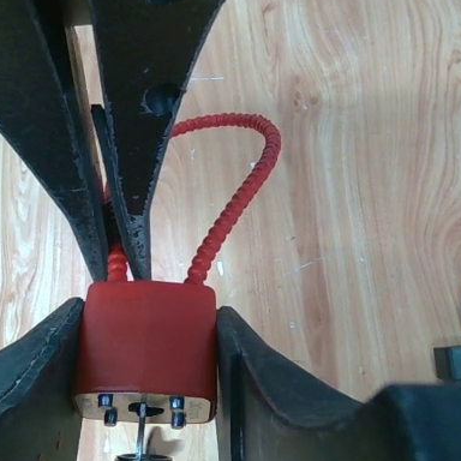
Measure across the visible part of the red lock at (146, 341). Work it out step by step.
Real size ≈ 2.8 cm
Edges: (144, 401), (149, 281)
Size in the image = √((149 − 144)² + (401 − 281)²) = 120 px
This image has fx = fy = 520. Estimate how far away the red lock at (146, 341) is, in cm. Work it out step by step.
Distance from the camera = focal length × real size ÷ size in the image = 520 × 2.8 ÷ 120 = 12.1 cm
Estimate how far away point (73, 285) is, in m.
0.33
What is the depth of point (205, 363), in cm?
11.9
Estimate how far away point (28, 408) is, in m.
0.08
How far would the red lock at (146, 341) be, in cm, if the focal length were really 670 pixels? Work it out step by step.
Distance from the camera = focal length × real size ÷ size in the image = 670 × 2.8 ÷ 120 = 15.6 cm
